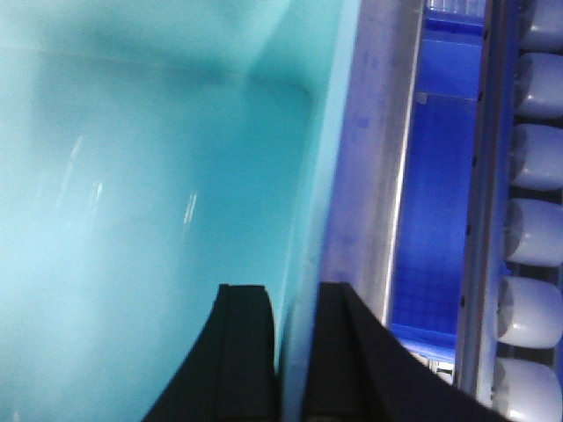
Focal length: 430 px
[request] what is distance of the spot at x=252, y=258 to the camera
Round it. Answer in a sentence.
[reply] It's 21 cm away.
[request] Let me know the depth of the spot at x=518, y=247. Round it. Answer in a sentence.
[reply] Its depth is about 20 cm.
[request] Estimate the camera's range to the spot at x=208, y=156. Round it. Tell me briefly.
[reply] About 22 cm from the camera.
[request] Taking 13 cm as the threshold, is the spot at x=484, y=320 beyond it from the camera?
[reply] Yes
